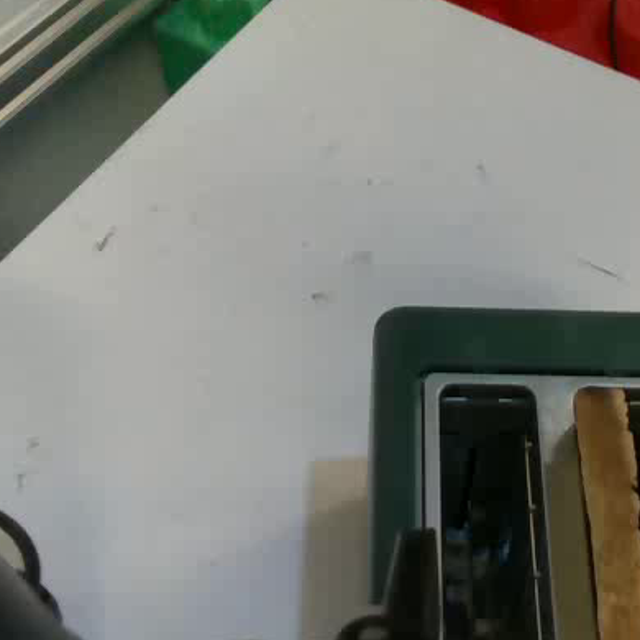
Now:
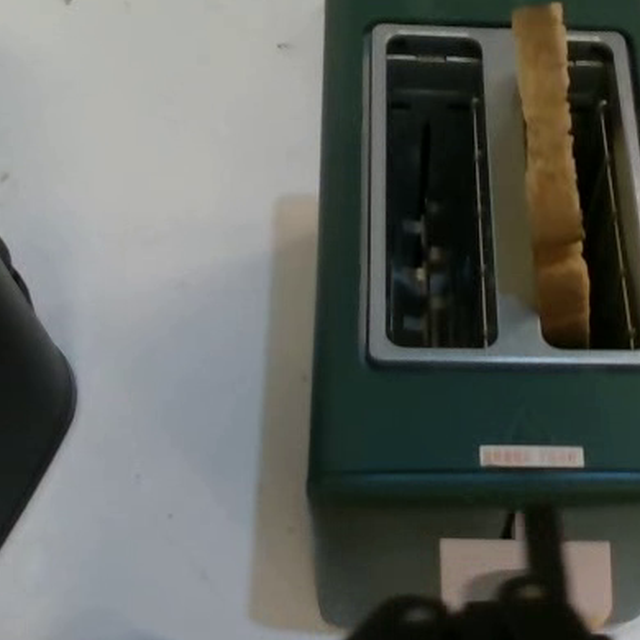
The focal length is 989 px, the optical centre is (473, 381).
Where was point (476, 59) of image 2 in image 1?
[529, 402]
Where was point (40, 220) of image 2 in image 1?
[67, 489]
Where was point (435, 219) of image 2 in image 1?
[478, 526]
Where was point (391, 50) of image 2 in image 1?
[444, 395]
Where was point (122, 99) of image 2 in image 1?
[154, 351]
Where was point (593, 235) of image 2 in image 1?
out of view
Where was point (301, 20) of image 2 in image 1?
[335, 263]
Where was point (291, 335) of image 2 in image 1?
[322, 618]
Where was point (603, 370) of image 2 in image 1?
out of view
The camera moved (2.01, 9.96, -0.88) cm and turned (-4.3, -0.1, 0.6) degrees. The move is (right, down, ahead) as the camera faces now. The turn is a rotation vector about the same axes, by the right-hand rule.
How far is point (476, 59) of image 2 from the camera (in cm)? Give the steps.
Match in image 1: (529, 402)
Lens distortion: small
Without the rotation = (529, 402) rotated by (4.3, 0.1, -0.6) degrees = (531, 327)
Parallax in y = 327 − 59 = 268 px
Pixels from centre = 327 − 381 = -54 px
Depth = (focal length × move down − pixels from centre × move ahead) ÷ parallax = (989 × 9.96 − (-54) × (-0.88)) ÷ 268 = (9850.44 − 47.52) ÷ 268 = 9802.92 ÷ 268 = 36.6 cm
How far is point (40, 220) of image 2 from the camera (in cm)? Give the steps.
Match in image 1: (67, 489)
Lens distortion: small
Without the rotation = (67, 489) rotated by (4.3, 0.1, -0.6) degrees = (72, 419)
Parallax in y = 419 − 220 = 199 px
Pixels from centre = 419 − 381 = 38 px
Depth = (focal length × move down − pixels from centre × move ahead) ÷ parallax = (989 × 9.96 − 38 × (-0.88)) ÷ 199 = (9850.44 − (-33.44)) ÷ 199 = 9883.88 ÷ 199 = 49.7 cm
